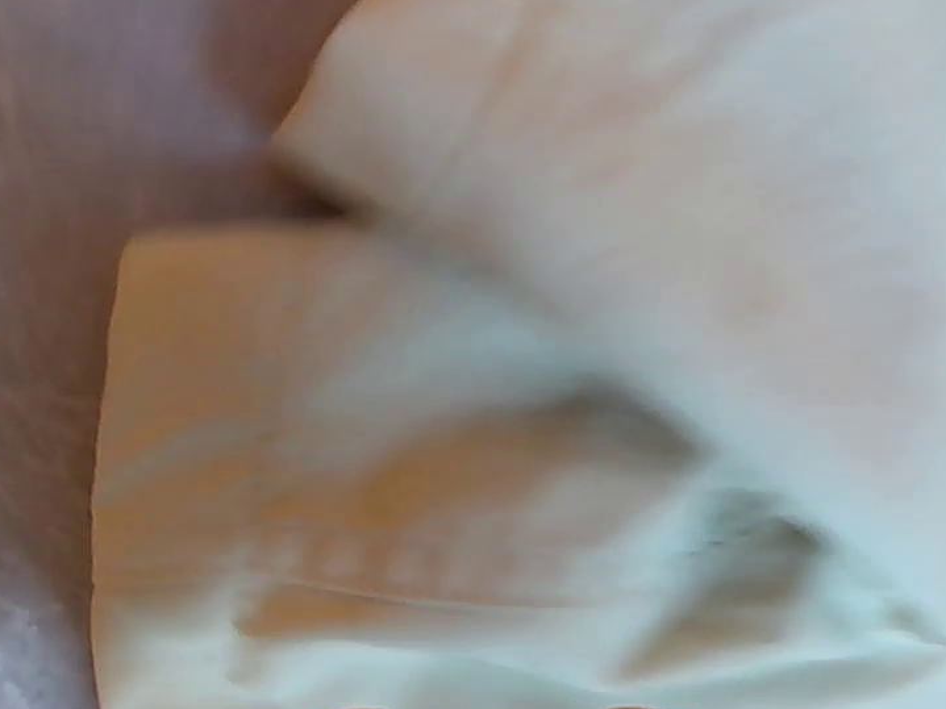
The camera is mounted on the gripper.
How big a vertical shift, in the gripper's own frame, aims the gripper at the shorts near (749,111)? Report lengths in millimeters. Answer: Up: 42 mm.
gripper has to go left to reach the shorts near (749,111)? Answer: Nope.
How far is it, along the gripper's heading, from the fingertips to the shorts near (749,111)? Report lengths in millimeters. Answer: 83 mm.
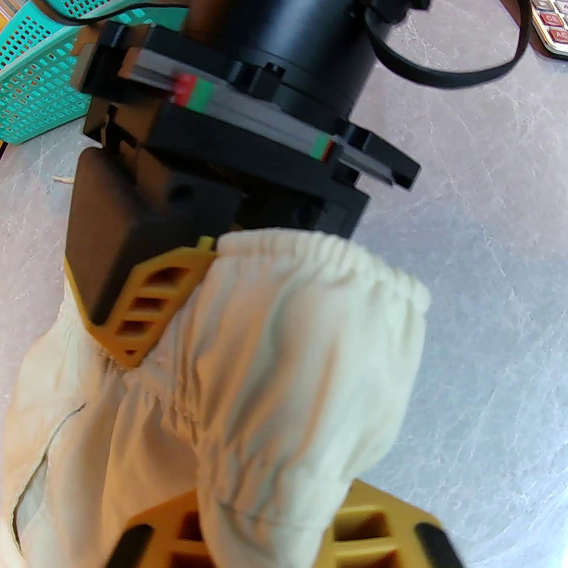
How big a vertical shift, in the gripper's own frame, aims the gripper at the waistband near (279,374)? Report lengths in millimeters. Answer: Up: 41 mm.
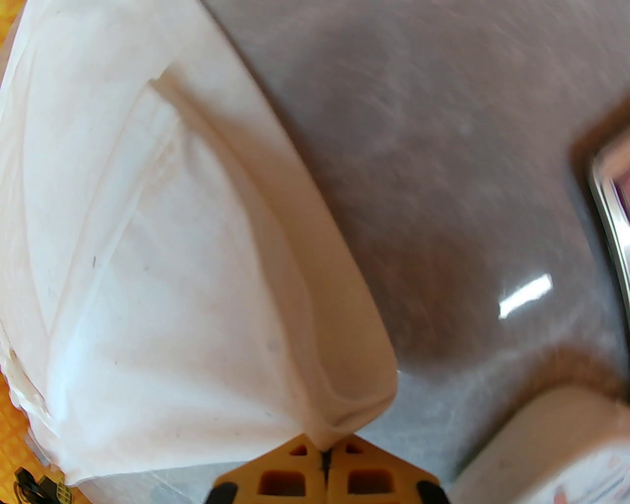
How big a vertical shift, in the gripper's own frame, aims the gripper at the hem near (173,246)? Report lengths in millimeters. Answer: Up: 41 mm.
